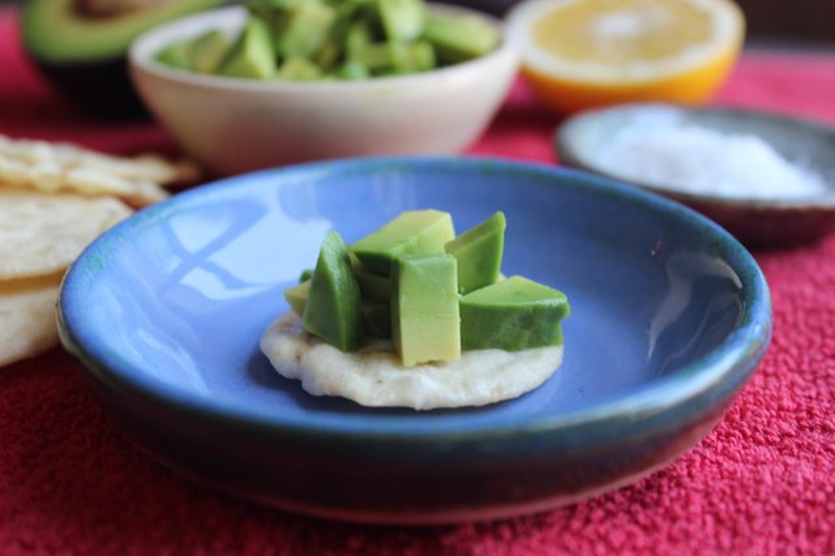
Depth-wise, the crisp flatbread at <397, 379> or the white salt pile: which comes first?
The crisp flatbread is closer to the camera.
How much is the width of the diced avocado chunk at <334, 298>? Measure in metres.
Roughly 0.01 metres.
How long is the white salt pile, as best you can tell? Measure in metres.
around 0.05 metres
I'm curious how long the crisp flatbread at <397, 379> is. Measure in metres.
0.05 metres, roughly.
The diced avocado chunk at <334, 298>, length end to end? Measure in metres.
Maybe 0.02 metres.
